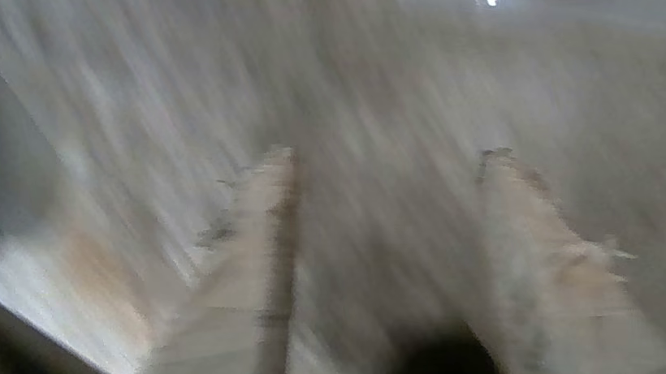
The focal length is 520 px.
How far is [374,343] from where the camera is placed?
2.022 ft

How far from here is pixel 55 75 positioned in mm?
792

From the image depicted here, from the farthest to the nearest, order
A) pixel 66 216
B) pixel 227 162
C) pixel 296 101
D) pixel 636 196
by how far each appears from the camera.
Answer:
pixel 66 216 → pixel 227 162 → pixel 296 101 → pixel 636 196

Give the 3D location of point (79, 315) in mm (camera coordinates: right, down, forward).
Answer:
(-558, 284, 1143)

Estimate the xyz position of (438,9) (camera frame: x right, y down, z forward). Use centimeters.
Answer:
(8.4, -14.0, 41.2)

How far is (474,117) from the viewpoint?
1.411 ft

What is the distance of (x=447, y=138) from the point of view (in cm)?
45.3

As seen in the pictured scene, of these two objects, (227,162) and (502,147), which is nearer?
(502,147)

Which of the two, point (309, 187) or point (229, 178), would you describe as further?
point (229, 178)

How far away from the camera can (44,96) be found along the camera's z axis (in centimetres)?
83.8

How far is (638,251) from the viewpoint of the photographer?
394 mm

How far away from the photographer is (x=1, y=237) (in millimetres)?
1224

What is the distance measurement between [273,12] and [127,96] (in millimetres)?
300

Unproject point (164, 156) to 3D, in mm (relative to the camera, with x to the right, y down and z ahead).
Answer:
(-228, -41, 709)

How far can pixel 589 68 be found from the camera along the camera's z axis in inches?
14.40

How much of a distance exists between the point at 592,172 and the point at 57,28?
712 mm

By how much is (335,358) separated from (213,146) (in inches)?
12.31

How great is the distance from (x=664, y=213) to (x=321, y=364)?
467mm

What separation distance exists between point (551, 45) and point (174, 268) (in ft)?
2.108

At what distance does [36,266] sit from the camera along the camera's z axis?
3.843 feet

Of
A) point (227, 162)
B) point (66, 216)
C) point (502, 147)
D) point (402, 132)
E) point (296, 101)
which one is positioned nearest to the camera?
point (502, 147)

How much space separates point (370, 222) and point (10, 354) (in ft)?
5.086

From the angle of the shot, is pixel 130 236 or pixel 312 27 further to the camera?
pixel 130 236
